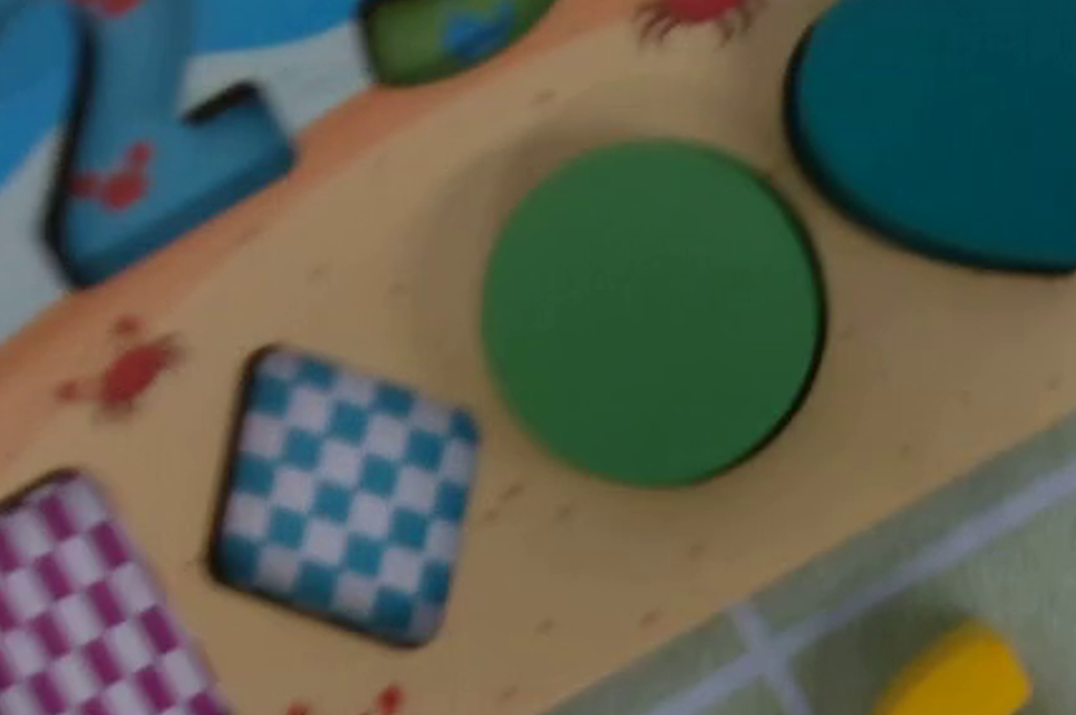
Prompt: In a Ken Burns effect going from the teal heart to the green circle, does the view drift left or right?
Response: Left.

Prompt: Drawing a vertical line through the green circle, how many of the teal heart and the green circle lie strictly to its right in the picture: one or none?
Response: One.

